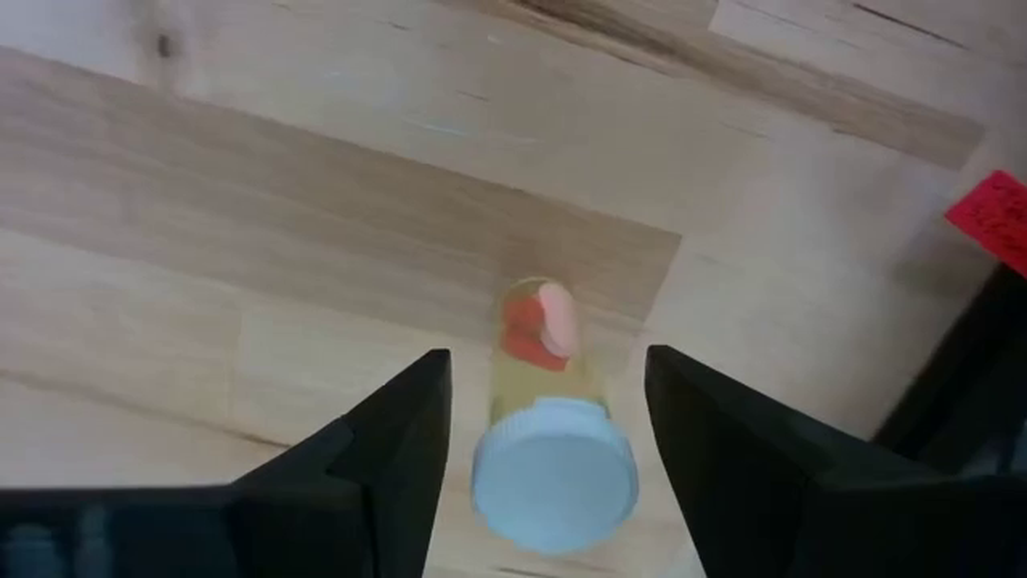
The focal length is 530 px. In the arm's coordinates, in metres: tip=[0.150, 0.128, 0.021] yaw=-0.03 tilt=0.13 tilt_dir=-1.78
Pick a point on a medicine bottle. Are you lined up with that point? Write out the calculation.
Medicine bottle: pixel (546, 421)
Going straight down, the gripper lands at: (562, 373)
Error right in the image ~ -0.004 m
Error up in the image ~ 0.012 m, ignoring height (the point only appears below the landing spot because of the viewpoint)
Image right, in the arm's axes = (cos(yaw), sin(yaw)) = (cos(-0.03), sin(-0.03)) = (1.000, -0.030)
Image up, in the arm's axes = (-sin(yaw), cos(yaw)) = (0.030, 1.000)
Move = error right * image right + error up * image up = -0.004 * (1.000, -0.030) + 0.012 * (0.030, 1.000) = (-0.004, 0.012) m
New position = tip + move = (0.150, 0.128) + (-0.004, 0.012) = (0.146, 0.140) m
Length of the move = sqrt((-0.004)**2 + 0.012**2) = 0.013 m
Lined up (within 0.02 m)? 0.013 < 0.02, so yes
